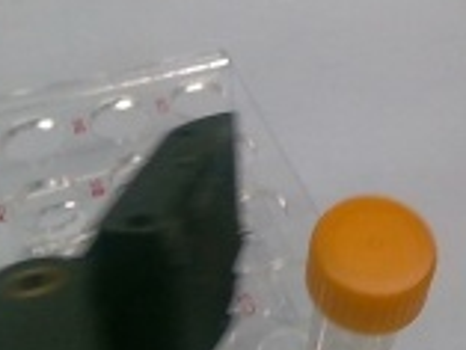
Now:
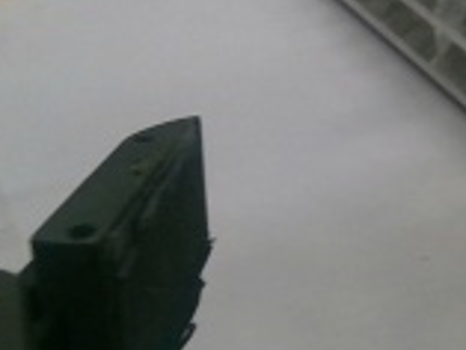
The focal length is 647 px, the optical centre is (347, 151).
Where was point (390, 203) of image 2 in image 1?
out of view
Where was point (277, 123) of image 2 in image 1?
[452, 66]
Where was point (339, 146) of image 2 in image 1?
out of view
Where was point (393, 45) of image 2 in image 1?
out of view
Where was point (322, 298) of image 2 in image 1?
out of view
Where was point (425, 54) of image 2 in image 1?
out of view
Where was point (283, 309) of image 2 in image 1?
out of view
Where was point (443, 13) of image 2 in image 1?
out of view
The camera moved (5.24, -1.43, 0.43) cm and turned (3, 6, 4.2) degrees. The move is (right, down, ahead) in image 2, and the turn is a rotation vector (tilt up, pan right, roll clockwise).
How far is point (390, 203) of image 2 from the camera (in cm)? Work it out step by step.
Match in image 1: out of view, so can't triangulate
Estimated depth ~ 30.2 cm
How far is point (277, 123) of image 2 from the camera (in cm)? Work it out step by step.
Match in image 1: (452, 66)
Lens distortion: small
With the camera's turn undone = (452, 66) rotated by (-3, -6, -4.2) degrees = (378, 96)
Parallax in x = 378 - 277 = 101 px
Pixels from centre = 378 - 347 = 31 px
Depth = (focal length * move right - pixels from centre * move ahead) / parallax = (647 * 5.24 - 31 * 0.43) / 101 = (3390.28 - 13.33) / 101 = 3376.95 / 101 = 33.4 cm
